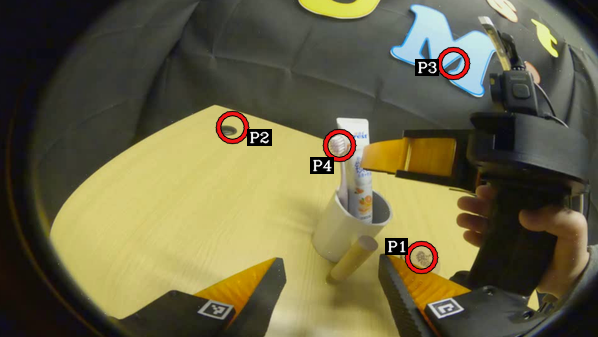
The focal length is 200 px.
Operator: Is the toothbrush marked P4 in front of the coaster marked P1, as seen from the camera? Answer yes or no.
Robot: Yes
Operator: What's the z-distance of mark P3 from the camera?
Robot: About 42.0 cm.
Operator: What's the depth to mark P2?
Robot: It's about 54.5 cm away.
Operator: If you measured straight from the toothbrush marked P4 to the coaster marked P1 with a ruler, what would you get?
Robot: It's about 28.3 cm.
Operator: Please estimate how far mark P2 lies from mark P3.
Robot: Straight line: 73.9 cm.
